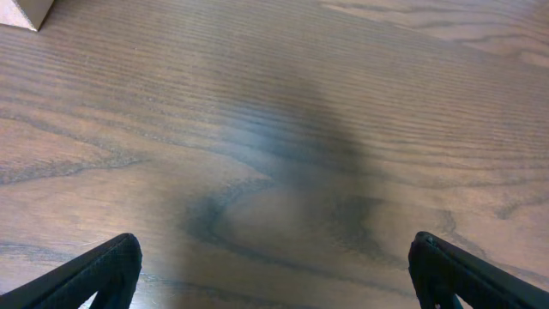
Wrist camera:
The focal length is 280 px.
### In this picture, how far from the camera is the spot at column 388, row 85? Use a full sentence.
The spot at column 388, row 85 lies at roughly 0.238 metres from the camera.

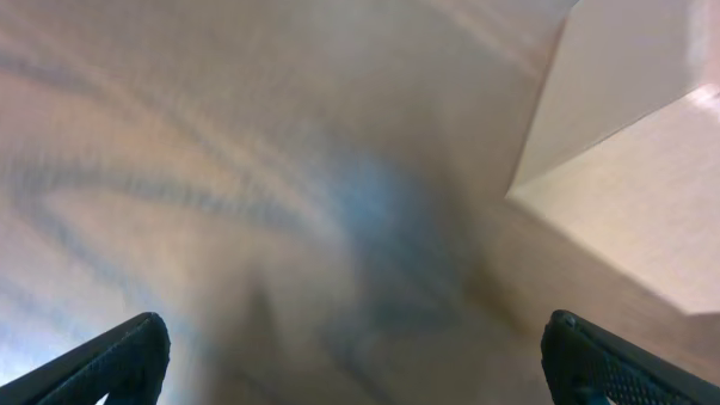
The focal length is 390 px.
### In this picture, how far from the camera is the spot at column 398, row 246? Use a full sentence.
The spot at column 398, row 246 lies at roughly 0.190 metres from the camera.

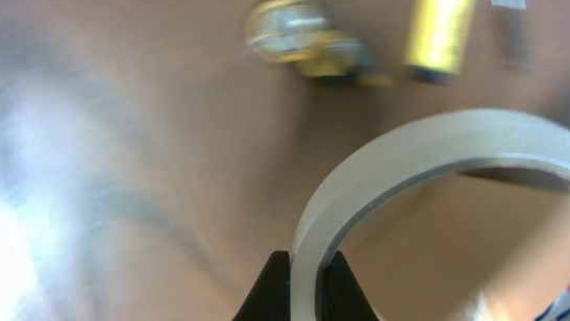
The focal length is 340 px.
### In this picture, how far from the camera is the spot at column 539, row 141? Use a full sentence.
The spot at column 539, row 141 lies at roughly 0.081 metres from the camera.

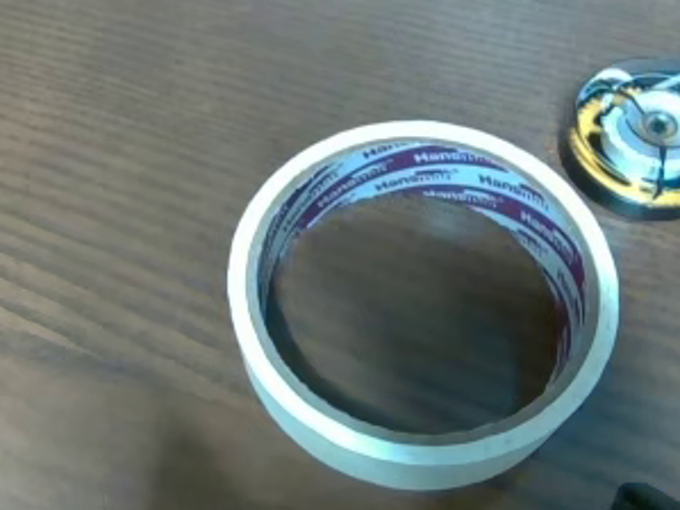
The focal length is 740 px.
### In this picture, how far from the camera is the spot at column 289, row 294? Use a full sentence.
The spot at column 289, row 294 lies at roughly 0.201 metres from the camera.

